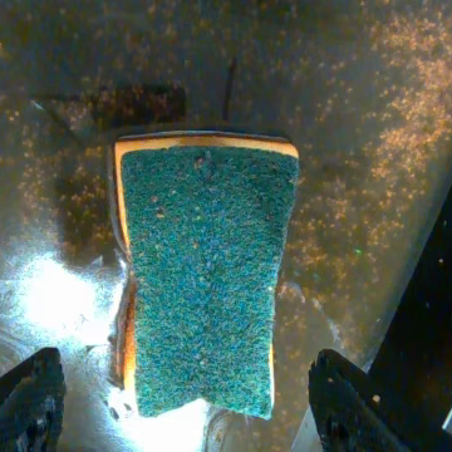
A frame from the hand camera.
how far till the fingertips are even with the sponge at pixel (205, 187)
Measure in inches. Answer: 1.5
The sponge at pixel (205, 187) is the target. How far do I shift sideways and vertically to align? Measure in inches. Positive means left and down. Answer: [-0.2, -1.2]
